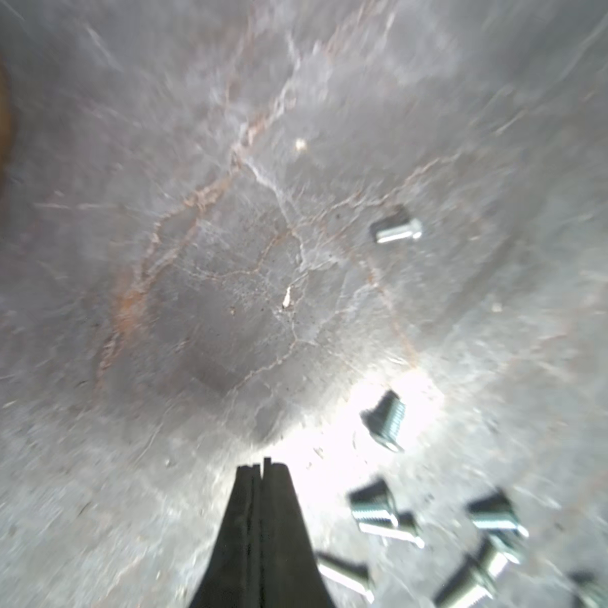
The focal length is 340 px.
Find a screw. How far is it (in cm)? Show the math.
Pixel: (407, 231)
Edge pixels: (375, 234), (422, 228)
Size in pixels = √((422 - 375)² + (234 - 228)²) = 47 px
Physical size ≈ 1.5 cm
Distance = focal length × physical size / size in pixels = 340 × 1.5 / 47 = 10.9 cm
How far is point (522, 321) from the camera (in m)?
0.12
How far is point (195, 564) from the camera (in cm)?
12.8
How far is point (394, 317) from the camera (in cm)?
11.7
